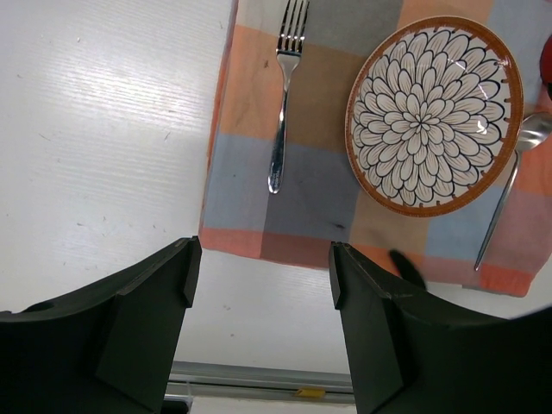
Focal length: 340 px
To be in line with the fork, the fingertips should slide 0.020 m right.
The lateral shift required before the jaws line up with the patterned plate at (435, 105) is 0.184 m right.
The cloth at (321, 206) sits 0.249 m from the gripper's fingertips.
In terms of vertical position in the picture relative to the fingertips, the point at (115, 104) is further up.
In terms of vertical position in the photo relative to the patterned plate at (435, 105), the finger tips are further down.
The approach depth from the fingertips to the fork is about 0.267 m.
